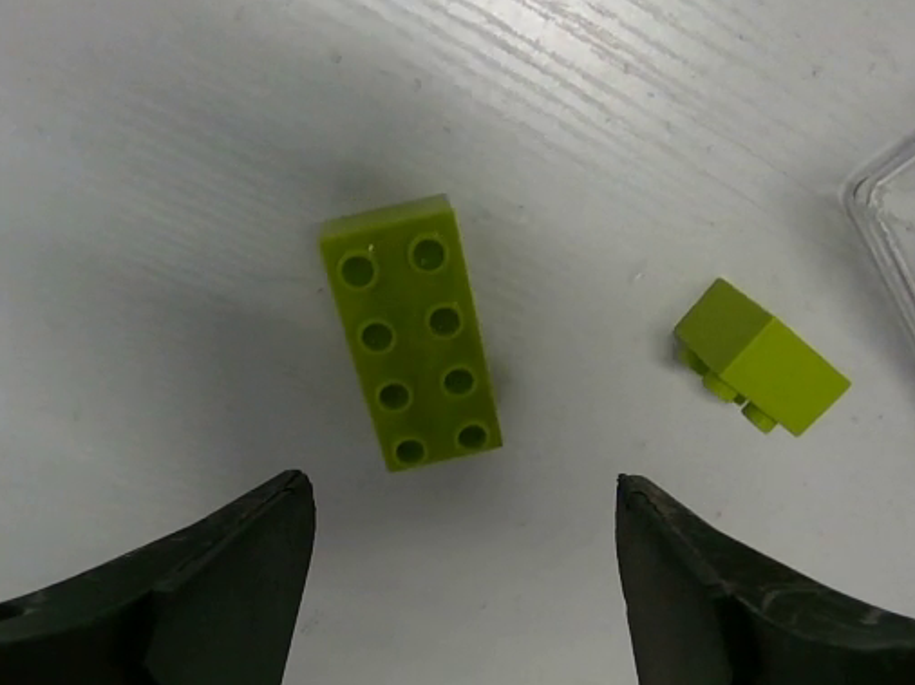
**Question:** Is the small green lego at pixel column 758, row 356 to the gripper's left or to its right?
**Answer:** right

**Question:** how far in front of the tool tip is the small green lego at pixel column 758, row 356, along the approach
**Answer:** 37 mm

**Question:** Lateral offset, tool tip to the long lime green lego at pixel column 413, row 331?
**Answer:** 12 mm left

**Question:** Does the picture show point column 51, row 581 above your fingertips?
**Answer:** no

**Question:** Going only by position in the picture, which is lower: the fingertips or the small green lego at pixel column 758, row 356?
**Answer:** the fingertips

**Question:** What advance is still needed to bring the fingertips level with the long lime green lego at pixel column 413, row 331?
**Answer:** 39 mm

